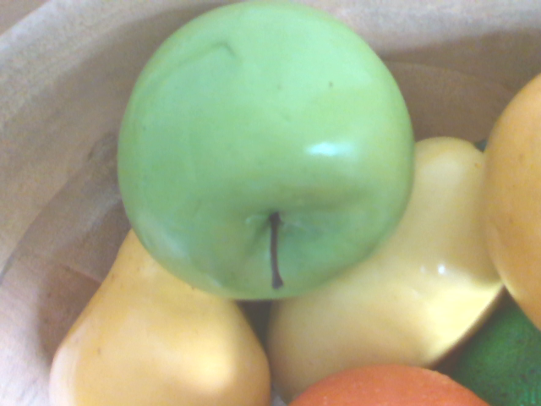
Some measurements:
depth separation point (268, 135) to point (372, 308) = 2.2 centimetres
